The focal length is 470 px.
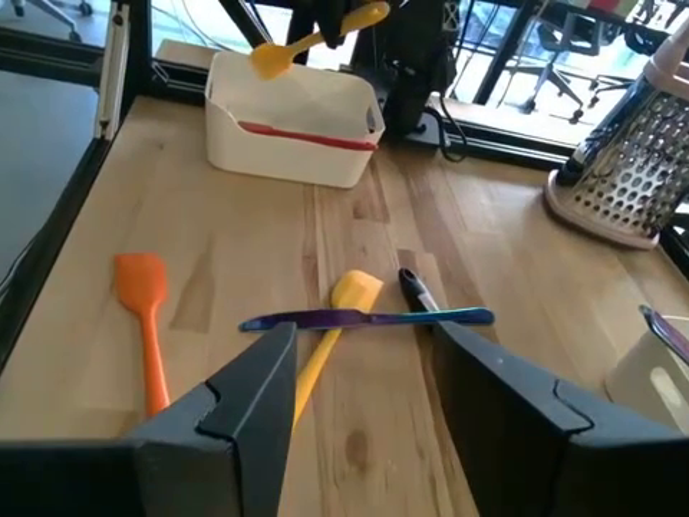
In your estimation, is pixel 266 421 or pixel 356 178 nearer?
pixel 266 421

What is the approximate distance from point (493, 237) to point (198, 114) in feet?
1.32

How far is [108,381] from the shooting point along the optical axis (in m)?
0.32

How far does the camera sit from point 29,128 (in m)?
1.71

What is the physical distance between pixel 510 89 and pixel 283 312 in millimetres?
3341

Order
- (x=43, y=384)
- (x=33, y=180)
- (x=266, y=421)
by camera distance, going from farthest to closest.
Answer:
(x=33, y=180) → (x=43, y=384) → (x=266, y=421)

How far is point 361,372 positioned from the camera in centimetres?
38.3

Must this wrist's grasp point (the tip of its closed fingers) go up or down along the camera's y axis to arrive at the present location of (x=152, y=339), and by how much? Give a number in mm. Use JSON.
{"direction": "down", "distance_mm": 43}

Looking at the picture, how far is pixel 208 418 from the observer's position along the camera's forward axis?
0.198 feet

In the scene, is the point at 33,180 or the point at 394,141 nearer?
the point at 394,141

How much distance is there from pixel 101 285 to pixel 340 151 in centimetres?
27.1

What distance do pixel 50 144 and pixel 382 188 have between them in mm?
1620

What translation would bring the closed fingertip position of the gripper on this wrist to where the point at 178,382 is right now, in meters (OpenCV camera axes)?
(-0.128, 0.073, 0.225)

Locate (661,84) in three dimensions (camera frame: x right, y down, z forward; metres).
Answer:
(0.344, -0.190, 0.511)

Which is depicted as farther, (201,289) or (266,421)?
(201,289)

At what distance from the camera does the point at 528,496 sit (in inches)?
2.64

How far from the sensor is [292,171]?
51.9 cm

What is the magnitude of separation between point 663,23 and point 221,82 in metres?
2.65

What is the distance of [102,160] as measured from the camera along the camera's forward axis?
0.48 m

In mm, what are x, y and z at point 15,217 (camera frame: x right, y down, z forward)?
(-1035, -129, 1399)

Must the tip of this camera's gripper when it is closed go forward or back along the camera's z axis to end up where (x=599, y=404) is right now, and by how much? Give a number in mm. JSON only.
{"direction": "back", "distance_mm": 42}

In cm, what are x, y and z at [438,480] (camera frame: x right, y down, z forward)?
(6.8, 16.1, 33.7)

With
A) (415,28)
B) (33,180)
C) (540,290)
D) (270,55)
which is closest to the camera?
(270,55)

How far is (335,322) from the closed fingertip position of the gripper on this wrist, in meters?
0.29

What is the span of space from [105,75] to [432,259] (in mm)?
417

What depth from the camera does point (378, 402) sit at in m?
0.37

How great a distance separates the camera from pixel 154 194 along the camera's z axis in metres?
0.46
